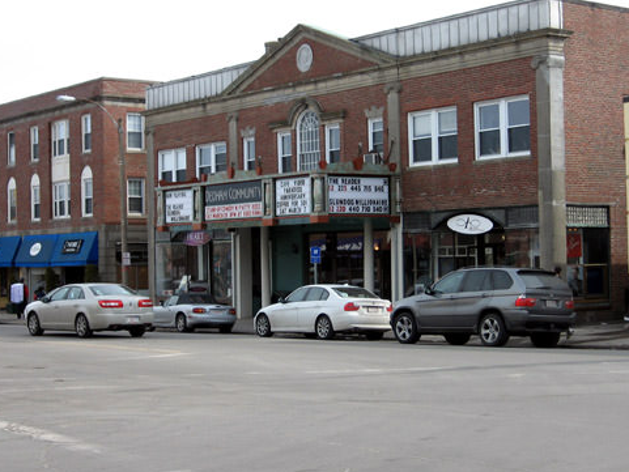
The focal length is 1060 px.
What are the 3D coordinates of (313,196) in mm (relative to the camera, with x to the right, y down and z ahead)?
(-39, -1179, 31986)

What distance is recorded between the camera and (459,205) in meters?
31.0

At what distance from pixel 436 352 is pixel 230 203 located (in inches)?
631

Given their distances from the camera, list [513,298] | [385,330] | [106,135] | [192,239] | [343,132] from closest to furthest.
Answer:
[513,298], [385,330], [343,132], [192,239], [106,135]

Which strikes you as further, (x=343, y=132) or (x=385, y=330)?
(x=343, y=132)

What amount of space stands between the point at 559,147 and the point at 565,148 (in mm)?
314

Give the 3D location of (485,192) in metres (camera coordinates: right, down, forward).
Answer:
(4.86, -1.23, 30.19)

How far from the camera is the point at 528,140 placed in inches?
1141

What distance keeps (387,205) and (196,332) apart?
23.3 ft

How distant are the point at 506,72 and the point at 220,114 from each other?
13.3 meters

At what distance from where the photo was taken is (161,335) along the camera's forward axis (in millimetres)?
29767

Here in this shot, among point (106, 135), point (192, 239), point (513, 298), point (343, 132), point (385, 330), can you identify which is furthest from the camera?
point (106, 135)

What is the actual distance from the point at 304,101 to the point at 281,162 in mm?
2455

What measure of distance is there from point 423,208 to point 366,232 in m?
2.52

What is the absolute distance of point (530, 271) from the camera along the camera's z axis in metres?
22.4

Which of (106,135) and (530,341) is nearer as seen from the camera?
(530,341)

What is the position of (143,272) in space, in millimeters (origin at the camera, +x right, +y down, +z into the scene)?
(-8254, 1763, 51406)

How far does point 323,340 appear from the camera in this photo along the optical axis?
26546mm

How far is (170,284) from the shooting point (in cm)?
4264

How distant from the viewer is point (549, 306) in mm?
22120

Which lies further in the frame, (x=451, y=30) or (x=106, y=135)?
(x=106, y=135)

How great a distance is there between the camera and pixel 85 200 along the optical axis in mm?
51211

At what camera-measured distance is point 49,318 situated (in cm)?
2840
